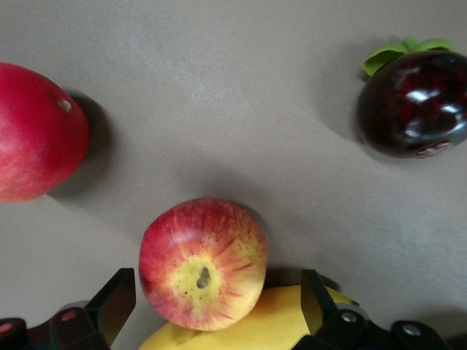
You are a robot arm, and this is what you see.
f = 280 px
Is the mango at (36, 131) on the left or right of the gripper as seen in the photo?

Left

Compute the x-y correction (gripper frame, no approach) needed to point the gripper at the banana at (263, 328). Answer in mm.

Right by 27 millimeters; down by 30 millimeters

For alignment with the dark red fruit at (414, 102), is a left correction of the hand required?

No

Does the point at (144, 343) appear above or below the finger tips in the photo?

Below

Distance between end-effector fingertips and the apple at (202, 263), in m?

Around 0.030 meters

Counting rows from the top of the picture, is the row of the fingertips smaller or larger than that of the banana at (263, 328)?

Smaller

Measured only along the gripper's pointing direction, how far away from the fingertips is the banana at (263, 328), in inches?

Around 0.2 inches

